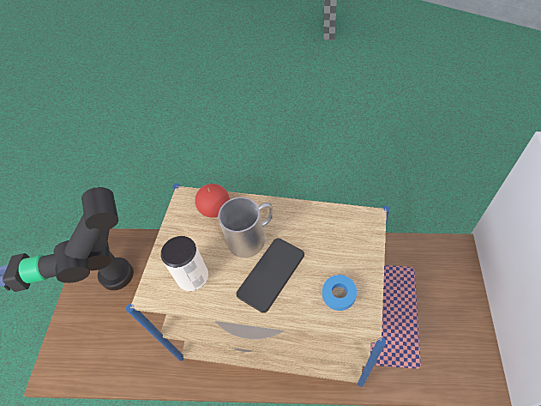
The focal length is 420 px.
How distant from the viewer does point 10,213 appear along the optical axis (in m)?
2.410

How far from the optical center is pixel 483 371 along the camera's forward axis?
1.118 m

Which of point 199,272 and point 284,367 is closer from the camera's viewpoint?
point 199,272

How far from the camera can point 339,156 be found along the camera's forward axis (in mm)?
2454

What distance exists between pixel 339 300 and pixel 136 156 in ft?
6.642

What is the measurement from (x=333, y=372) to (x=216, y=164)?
1.587 m

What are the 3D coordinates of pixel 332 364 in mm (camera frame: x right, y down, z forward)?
(170, 444, 1155)

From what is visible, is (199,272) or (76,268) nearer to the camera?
(199,272)

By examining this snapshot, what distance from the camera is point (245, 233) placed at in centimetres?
83.4

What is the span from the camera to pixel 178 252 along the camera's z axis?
2.629 ft

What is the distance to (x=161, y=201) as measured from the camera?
2376 millimetres

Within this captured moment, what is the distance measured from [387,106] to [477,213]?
0.896 m

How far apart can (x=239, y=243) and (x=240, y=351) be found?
47.3cm

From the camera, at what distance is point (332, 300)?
2.723 ft

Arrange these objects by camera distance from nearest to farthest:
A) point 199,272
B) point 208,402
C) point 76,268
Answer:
point 199,272 → point 76,268 → point 208,402

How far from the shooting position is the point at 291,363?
1167 millimetres

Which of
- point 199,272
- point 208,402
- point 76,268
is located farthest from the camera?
point 208,402

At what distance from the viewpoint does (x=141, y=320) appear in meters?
0.923

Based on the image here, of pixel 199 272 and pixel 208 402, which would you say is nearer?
pixel 199 272

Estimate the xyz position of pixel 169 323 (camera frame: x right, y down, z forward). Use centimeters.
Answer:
(-24.6, 29.3, 105.9)

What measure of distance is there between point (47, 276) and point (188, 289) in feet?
1.543

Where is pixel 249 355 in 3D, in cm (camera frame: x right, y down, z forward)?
(-5.6, 42.6, 119.0)

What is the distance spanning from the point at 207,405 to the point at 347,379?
87.5 centimetres
